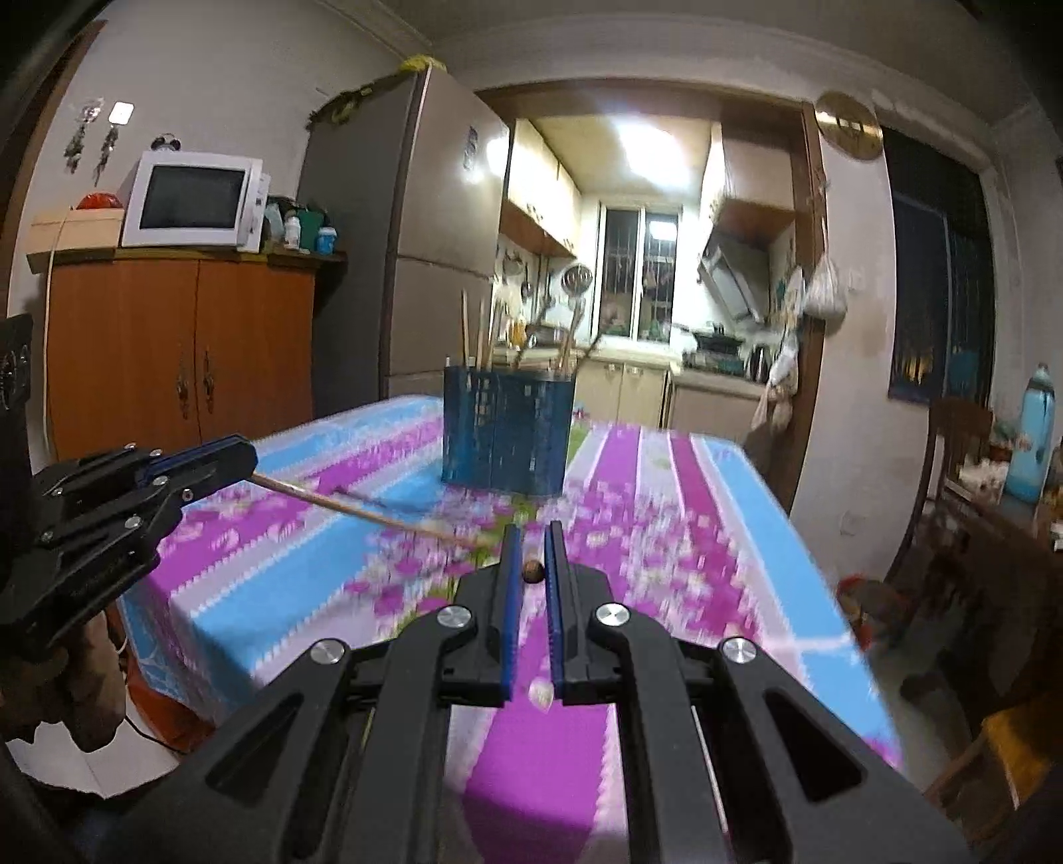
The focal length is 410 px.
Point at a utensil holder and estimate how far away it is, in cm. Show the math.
Pixel: (507, 421)
Edge pixels: (444, 427), (568, 435)
Size in the image = sqrt((568 - 444)^2 + (435 - 427)^2) = 124 px
Actual size: about 13.9 cm
Distance = focal length * actual size / size in the image = 410 * 13.9 / 124 = 46.0 cm
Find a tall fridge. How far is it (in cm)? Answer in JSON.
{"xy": [407, 184], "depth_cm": 95.5}
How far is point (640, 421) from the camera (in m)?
3.274
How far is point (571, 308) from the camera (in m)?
3.647
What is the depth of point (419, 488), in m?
0.454
